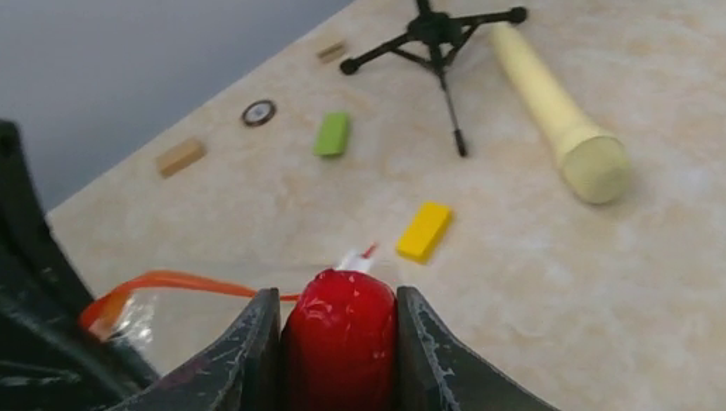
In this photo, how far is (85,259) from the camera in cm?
59.2

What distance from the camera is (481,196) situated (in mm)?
501

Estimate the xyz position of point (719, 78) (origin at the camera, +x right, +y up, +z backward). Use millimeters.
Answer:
(298, 106, -507)

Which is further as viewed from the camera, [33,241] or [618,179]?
[618,179]

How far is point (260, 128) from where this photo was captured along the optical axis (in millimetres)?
643

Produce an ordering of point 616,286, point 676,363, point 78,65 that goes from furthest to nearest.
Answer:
point 78,65 → point 616,286 → point 676,363

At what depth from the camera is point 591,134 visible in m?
0.443

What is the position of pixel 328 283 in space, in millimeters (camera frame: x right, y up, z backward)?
(-7, -16, -128)

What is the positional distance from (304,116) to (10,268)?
0.464m

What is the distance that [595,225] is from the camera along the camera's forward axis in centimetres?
45.1

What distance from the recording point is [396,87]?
62.1 cm

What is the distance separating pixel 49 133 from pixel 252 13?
0.899ft

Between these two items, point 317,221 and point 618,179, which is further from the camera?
point 317,221

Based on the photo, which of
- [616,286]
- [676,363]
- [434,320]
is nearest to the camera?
[434,320]

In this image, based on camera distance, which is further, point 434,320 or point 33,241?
point 33,241

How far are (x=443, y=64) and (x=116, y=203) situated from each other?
1.197ft

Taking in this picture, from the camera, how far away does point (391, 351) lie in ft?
0.407

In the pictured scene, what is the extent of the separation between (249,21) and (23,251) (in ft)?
1.979

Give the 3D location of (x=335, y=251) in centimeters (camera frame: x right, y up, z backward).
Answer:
(-2.3, -3.8, -50.7)

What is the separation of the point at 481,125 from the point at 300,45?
27.5 cm

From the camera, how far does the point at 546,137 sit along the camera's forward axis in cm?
49.0

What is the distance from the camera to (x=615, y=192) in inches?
17.41

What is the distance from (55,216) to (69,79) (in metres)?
0.150
